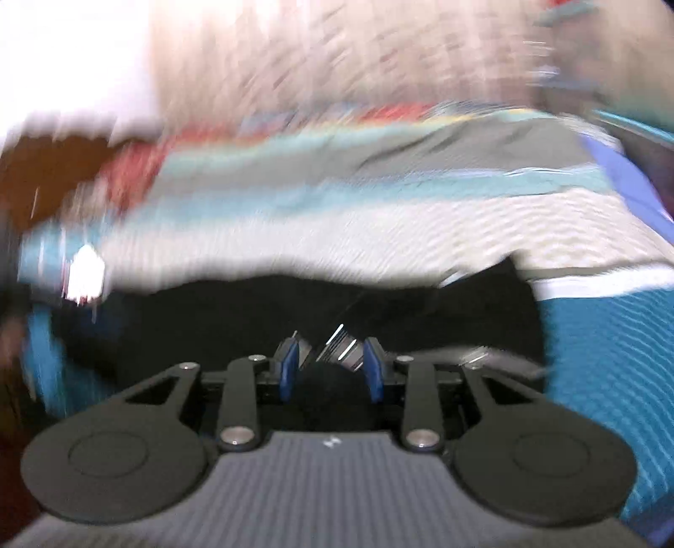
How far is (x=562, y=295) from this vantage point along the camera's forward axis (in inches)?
9.21

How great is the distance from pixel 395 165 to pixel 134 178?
0.983 meters

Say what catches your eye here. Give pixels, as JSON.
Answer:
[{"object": "pants", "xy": [421, 312]}]

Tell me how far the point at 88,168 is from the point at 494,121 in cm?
156.4

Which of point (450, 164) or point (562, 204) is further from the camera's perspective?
point (450, 164)

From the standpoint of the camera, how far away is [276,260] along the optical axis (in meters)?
0.463

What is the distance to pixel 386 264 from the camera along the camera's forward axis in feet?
1.209

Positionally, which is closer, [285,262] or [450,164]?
[285,262]

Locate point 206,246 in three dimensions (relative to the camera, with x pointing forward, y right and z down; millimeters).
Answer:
(602, -250, -49)

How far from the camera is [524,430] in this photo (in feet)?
0.167

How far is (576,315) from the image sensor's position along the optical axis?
8.15 inches

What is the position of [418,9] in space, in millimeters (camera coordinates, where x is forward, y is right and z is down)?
(966, 382, -1127)

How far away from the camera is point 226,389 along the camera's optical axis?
73mm

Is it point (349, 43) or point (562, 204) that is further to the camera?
point (349, 43)

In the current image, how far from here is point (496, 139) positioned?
594mm

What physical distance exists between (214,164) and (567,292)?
1.033 meters

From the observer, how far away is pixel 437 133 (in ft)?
2.207

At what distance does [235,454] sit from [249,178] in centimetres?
85.6
